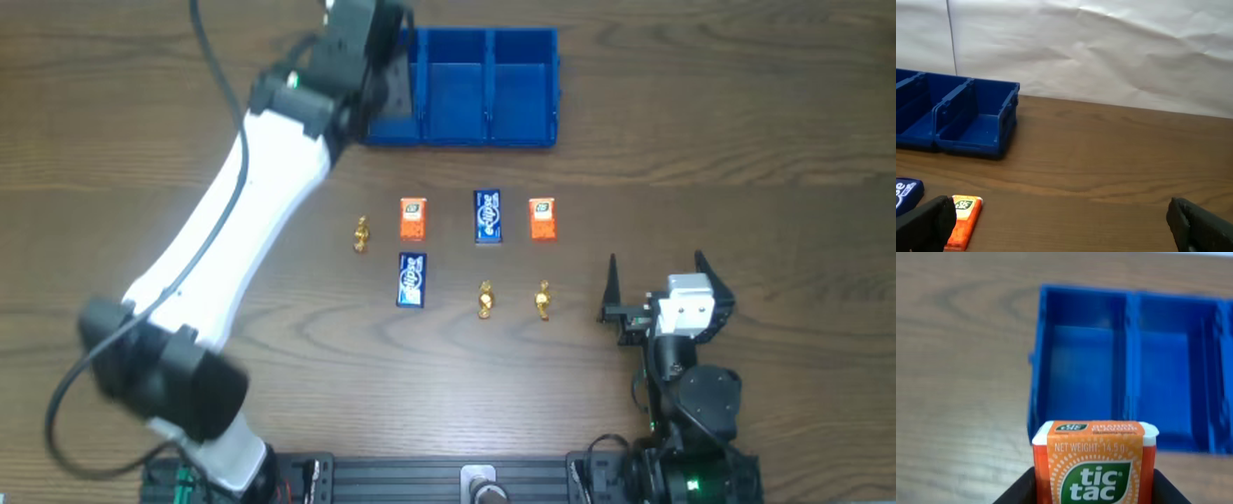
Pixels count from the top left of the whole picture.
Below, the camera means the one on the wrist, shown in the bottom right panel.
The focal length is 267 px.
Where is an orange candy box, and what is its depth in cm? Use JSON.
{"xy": [1094, 475], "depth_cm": 7.5}
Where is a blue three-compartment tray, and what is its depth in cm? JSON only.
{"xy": [1176, 378], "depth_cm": 34.8}
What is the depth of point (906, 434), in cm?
31.0
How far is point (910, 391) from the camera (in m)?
0.32
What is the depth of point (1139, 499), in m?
0.08
